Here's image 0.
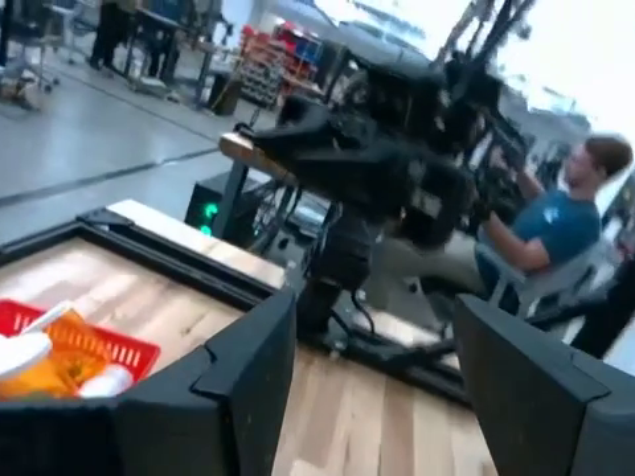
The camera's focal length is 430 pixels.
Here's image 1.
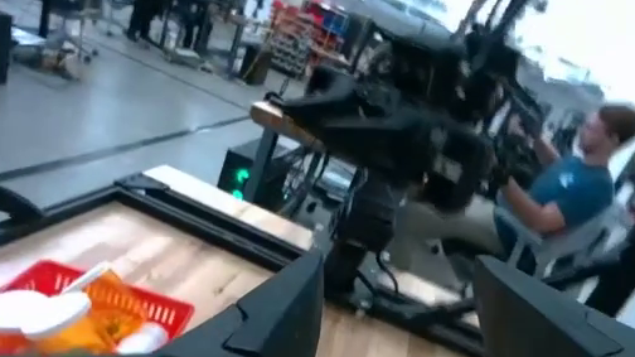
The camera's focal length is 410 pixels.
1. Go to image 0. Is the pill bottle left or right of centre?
Left.
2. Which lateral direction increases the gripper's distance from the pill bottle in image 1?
Right.
